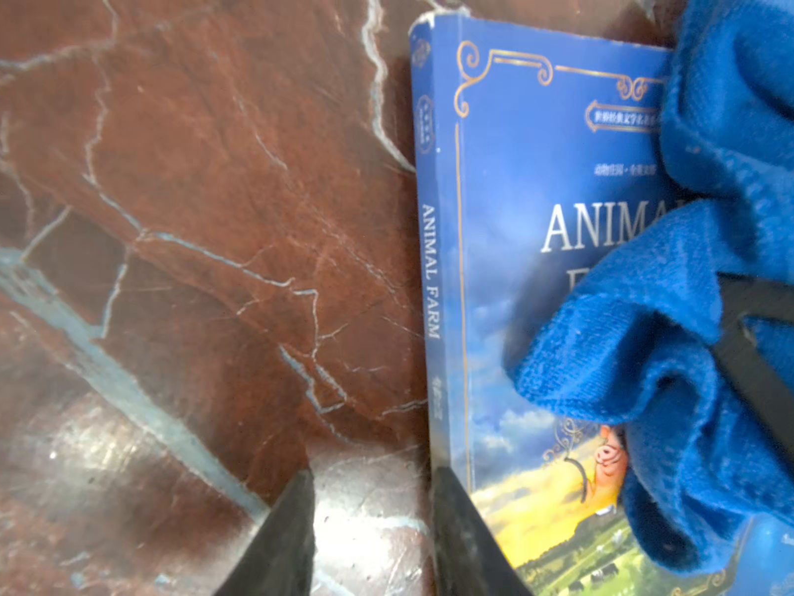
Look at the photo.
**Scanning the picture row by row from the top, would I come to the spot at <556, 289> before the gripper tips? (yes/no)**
Yes.

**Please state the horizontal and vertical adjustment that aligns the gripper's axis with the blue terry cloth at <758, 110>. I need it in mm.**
You'd move 117 mm right and 89 mm up.

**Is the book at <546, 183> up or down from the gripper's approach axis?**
You'd move up.

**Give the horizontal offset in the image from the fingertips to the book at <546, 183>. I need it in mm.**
Close to 50 mm right.

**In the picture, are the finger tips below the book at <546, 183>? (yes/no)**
Yes.

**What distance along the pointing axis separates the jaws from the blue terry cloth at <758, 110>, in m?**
Approx. 0.052 m.

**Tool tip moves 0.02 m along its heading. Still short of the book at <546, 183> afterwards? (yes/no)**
yes

